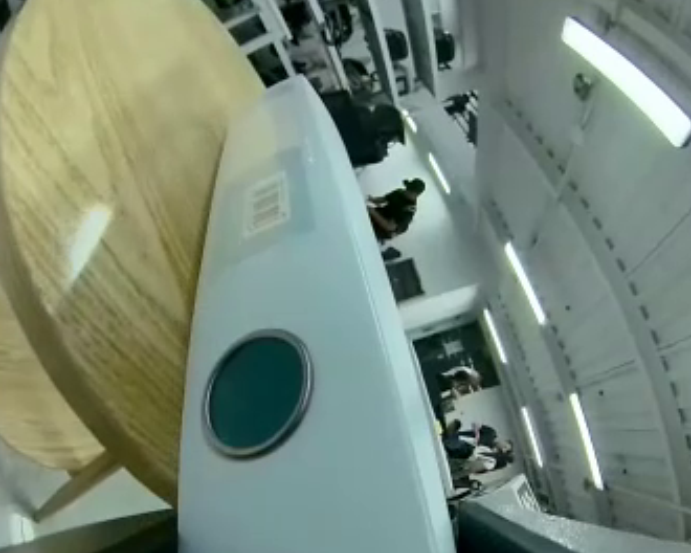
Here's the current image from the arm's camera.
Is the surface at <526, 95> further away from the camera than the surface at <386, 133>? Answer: yes
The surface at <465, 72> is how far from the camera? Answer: 3.47 m
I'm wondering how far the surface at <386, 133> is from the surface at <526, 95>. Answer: 2.49 m
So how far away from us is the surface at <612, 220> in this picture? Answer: 2.42 m
